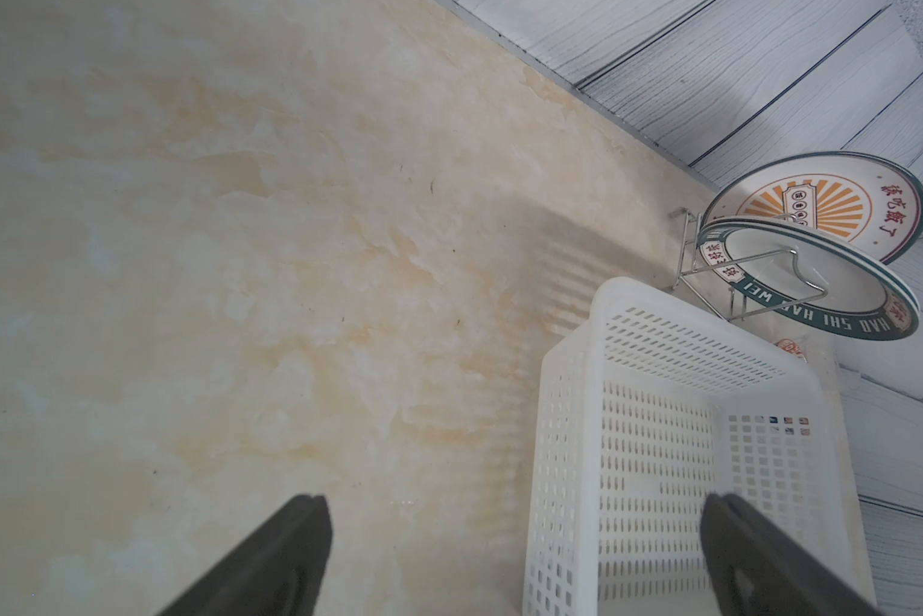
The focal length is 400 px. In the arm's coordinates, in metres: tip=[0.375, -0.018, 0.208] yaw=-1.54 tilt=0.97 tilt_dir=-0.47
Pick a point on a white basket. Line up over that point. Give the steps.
White basket: at (668, 398)
Going straight down, the gripper lands at: (318, 454)
Error right in the image ~ 0.345 m
Error up in the image ~ 0.039 m
Image right, in the arm's axes = (cos(yaw), sin(yaw)) = (cos(-1.54), sin(-1.54)) = (0.031, -1.000)
Image up, in the arm's axes = (-sin(yaw), cos(yaw)) = (1.000, 0.031)
Move = error right * image right + error up * image up = 0.345 * (0.031, -1.000) + 0.039 * (1.000, 0.031) = (0.050, -0.344) m
Target = tip + move = (0.375, -0.018) + (0.050, -0.344) = (0.425, -0.362) m
Distance to move = sqrt(0.050**2 + (-0.344)**2) = 0.348 m
Already lined up (within 0.02 m)? 0.348 >= 0.02, so no
